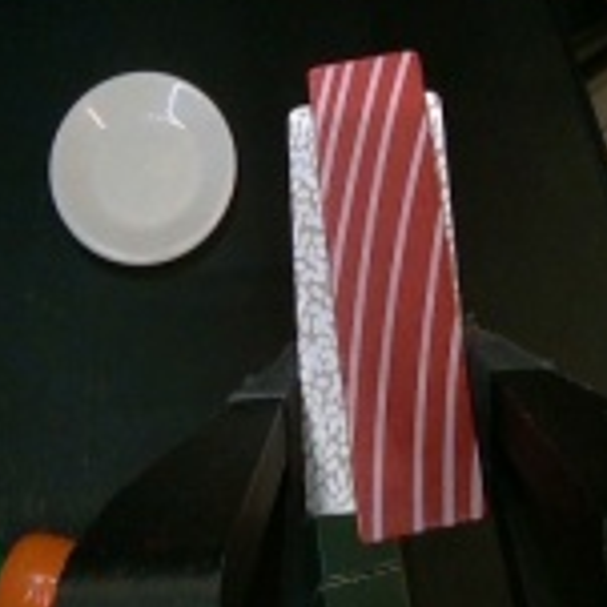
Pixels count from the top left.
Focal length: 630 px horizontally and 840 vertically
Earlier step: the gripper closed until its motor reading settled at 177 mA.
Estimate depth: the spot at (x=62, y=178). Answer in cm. Depth: 36.2 cm.
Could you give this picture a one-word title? Sushi
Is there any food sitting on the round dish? No, the round dish is empty.
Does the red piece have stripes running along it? Yes, it does.
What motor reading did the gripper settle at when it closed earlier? 177 mA
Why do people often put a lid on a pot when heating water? A lid traps heat and steam, so the water warms up faster.
